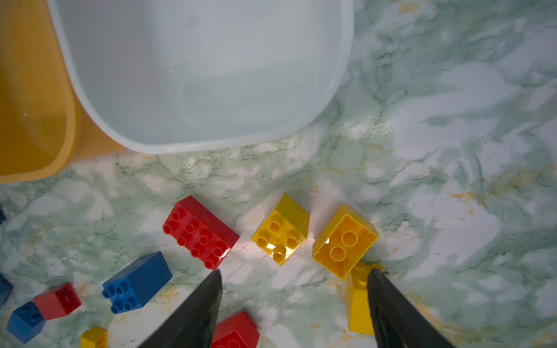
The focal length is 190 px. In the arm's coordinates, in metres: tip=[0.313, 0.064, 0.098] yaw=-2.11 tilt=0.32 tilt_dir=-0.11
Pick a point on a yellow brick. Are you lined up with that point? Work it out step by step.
Yellow brick: at (281, 233)
Going straight down, the gripper lands at: (300, 229)
Gap right in the picture ≈ -0.014 m
Gap up in the picture ≈ -0.004 m
Picture right, in the arm's axes = (cos(yaw), sin(yaw)) = (cos(-2.11), sin(-2.11)) = (-0.513, -0.858)
Picture up, in the arm's axes = (-sin(yaw), cos(yaw)) = (0.858, -0.513)
Move = gap right × picture right + gap up × picture up = -0.014 × (-0.513, -0.858) + (-0.004) × (0.858, -0.513) = (0.004, 0.014) m
New position = tip + move = (0.313, 0.064) + (0.004, 0.014) = (0.317, 0.078) m
Distance to move = √(0.004² + 0.014²) = 0.015 m
Lined up (within 0.02 m)? 0.015 < 0.02, so yes
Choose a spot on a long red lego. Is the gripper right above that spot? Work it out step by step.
Long red lego: at (200, 232)
Going straight down, the gripper lands at: (300, 229)
Gap right in the picture ≈ -0.095 m
Gap up in the picture ≈ -0.019 m
Picture right, in the arm's axes = (cos(yaw), sin(yaw)) = (cos(-2.11), sin(-2.11)) = (-0.513, -0.858)
Picture up, in the arm's axes = (-sin(yaw), cos(yaw)) = (0.858, -0.513)
Move = gap right × picture right + gap up × picture up = -0.095 × (-0.513, -0.858) + (-0.019) × (0.858, -0.513) = (0.032, 0.091) m
New position = tip + move = (0.313, 0.064) + (0.032, 0.091) = (0.345, 0.155) m
Distance to move = √(0.032² + 0.091²) = 0.096 m
Lined up (within 0.02 m)? 0.096 ≥ 0.02, so no
